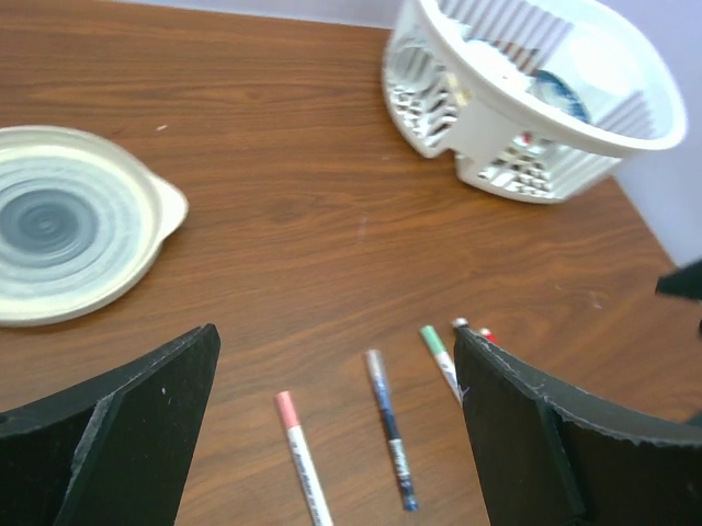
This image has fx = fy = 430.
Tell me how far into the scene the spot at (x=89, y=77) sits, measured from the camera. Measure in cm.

45.5 centimetres

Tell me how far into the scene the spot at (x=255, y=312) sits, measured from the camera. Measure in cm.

39.8 centimetres

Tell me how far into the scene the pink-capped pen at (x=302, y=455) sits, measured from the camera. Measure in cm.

34.8 centimetres

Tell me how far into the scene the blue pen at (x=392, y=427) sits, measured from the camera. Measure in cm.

38.5 centimetres

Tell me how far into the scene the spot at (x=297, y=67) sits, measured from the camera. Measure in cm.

58.2 centimetres

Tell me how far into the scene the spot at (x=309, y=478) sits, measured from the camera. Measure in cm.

34.2 centimetres

